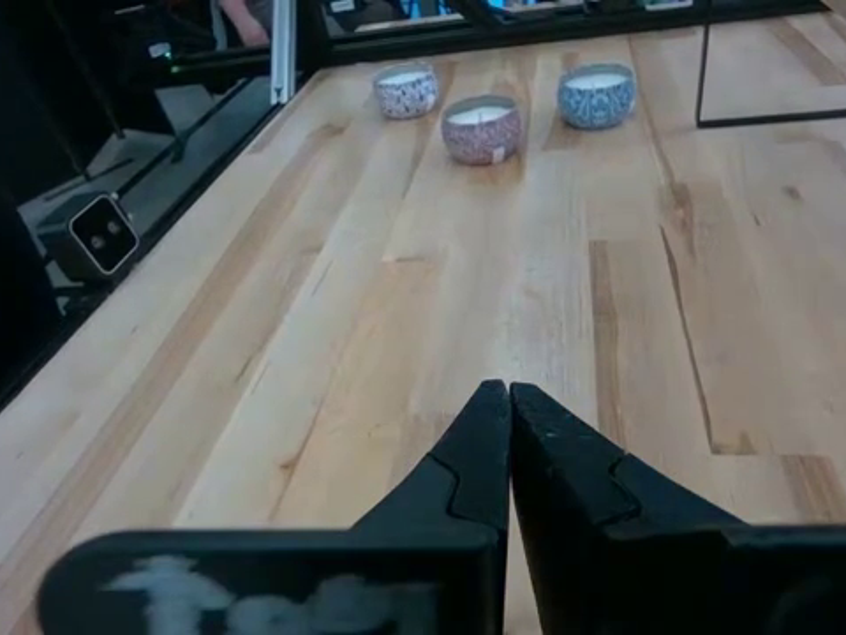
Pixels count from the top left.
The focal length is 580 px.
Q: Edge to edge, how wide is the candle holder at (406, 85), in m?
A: roughly 0.058 m
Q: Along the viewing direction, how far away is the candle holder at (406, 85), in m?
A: roughly 0.529 m
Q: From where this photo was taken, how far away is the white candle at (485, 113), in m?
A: roughly 0.449 m
